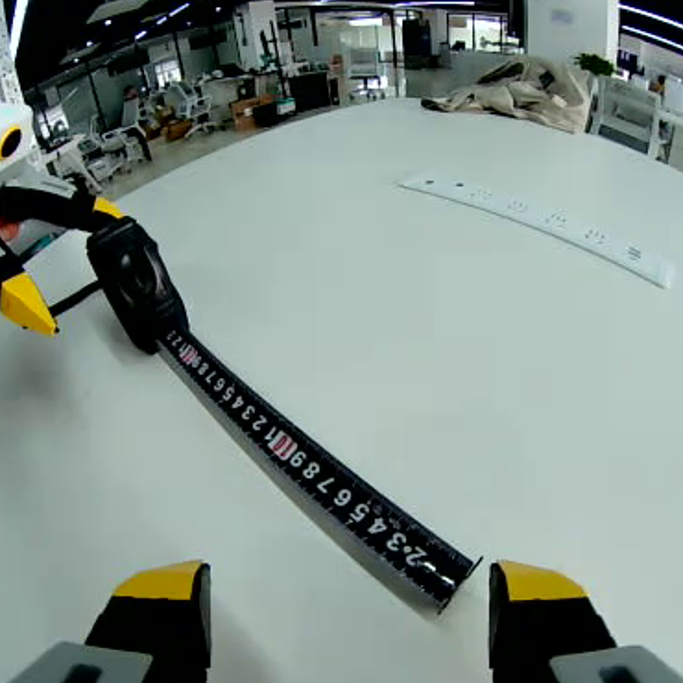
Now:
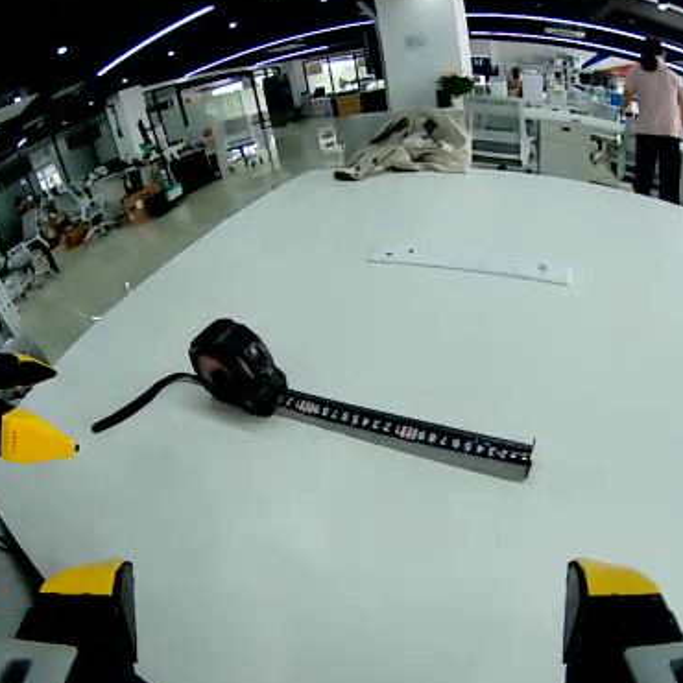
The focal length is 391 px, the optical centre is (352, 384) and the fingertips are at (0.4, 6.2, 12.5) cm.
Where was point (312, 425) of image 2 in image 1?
[183, 382]
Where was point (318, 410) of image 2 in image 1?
[196, 364]
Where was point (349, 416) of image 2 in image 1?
[224, 386]
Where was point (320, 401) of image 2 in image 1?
[204, 354]
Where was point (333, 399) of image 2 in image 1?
[219, 358]
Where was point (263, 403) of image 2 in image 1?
[143, 333]
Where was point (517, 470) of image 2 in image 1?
[424, 599]
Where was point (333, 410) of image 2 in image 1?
[210, 371]
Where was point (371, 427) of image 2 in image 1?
[240, 415]
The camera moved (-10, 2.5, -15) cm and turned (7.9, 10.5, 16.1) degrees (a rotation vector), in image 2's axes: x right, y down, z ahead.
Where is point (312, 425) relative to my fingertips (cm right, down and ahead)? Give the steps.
Same point in image 1: (183, 382)
Lens distortion: small
Without the rotation = (183, 382) rotated by (-7.9, -10.5, -16.1) degrees = (101, 502)
Parallax in x = 101 - 312 = -211 px
Pixels from centre = 101 - 352 = -251 px
Depth = (focal length * move right - pixels from centre * move ahead) / parallax = (391 * (-10) - (-251) * (-15)) / (-211) = (-3910 - 3765) / (-211) = -7675 / (-211) = 36.4 cm
Right of the camera = (x - centre x) * depth / focal length = (312 - 352) * 36.4 / 391 = -3.7 cm
Down from the camera = (y - centre y) * depth / focal length = (425 - 384) * 36.4 / 391 = 3.8 cm
Offset = (right, down, depth) - fingertips = (-3.7, 3.8, 36.4) - (0.4, 6.2, 12.5) = (-4.1, -2.4, 23.9) cm
Would closing now pinch that exact spot? no
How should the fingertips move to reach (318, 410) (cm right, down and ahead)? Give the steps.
Same point in image 1: (196, 364)
Lens distortion: small
Without the rotation = (196, 364) rotated by (-7.9, -10.5, -16.1) degrees = (112, 478)
Parallax in x = 112 - 318 = -206 px
Pixels from centre = 112 - 352 = -240 px
Depth = (focal length * move right - pixels from centre * move ahead) / parallax = (391 * (-10) - (-240) * (-15)) / (-206) = (-3910 - 3600) / (-206) = -7510 / (-206) = 36.5 cm
Right of the camera = (x - centre x) * depth / focal length = (318 - 352) * 36.5 / 391 = -3.2 cm
Down from the camera = (y - centre y) * depth / focal length = (410 - 384) * 36.5 / 391 = 2.4 cm
Offset = (right, down, depth) - fingertips = (-3.2, 2.4, 36.5) - (0.4, 6.2, 12.5) = (-3.6, -3.8, 24.0) cm
Would closing now pinch that exact spot? no
